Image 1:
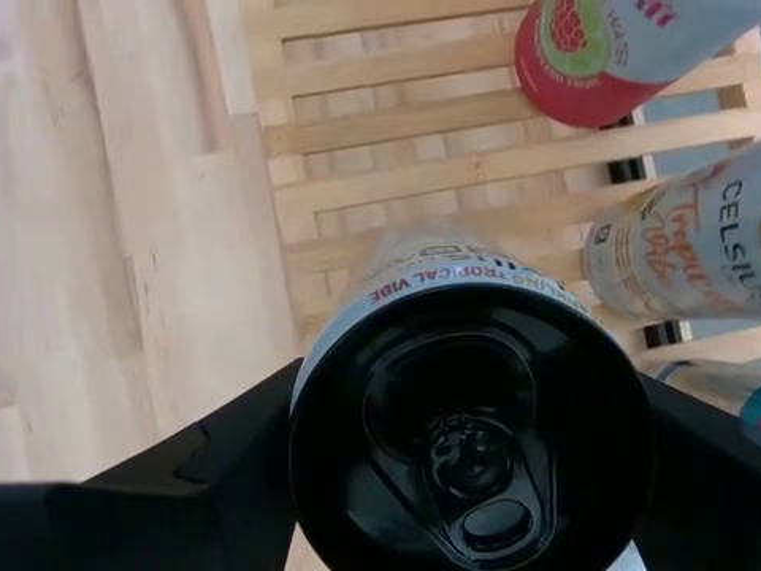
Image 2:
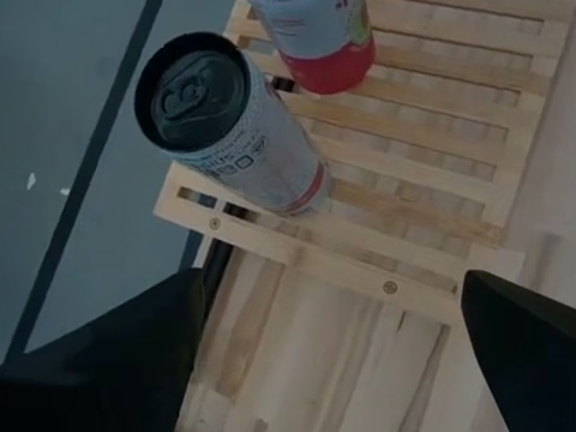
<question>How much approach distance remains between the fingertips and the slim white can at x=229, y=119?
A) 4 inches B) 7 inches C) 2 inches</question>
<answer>A</answer>
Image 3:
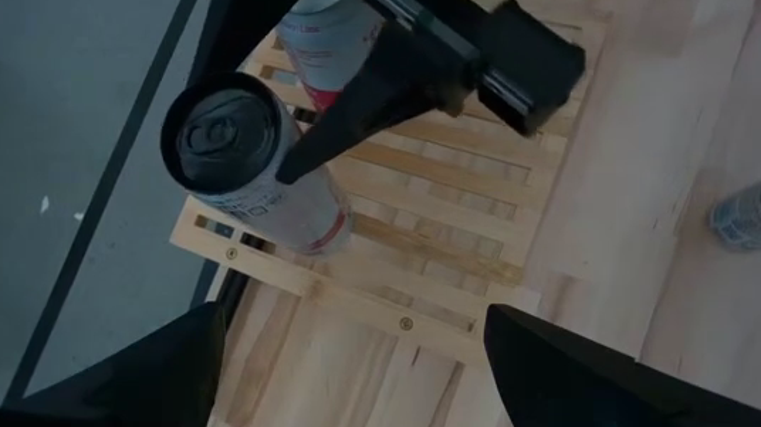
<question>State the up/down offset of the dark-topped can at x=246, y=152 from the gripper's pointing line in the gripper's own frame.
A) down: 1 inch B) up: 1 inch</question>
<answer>B</answer>
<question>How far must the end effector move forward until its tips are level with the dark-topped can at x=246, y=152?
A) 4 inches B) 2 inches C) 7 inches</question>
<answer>A</answer>
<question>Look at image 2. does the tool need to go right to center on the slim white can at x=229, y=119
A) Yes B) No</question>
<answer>B</answer>
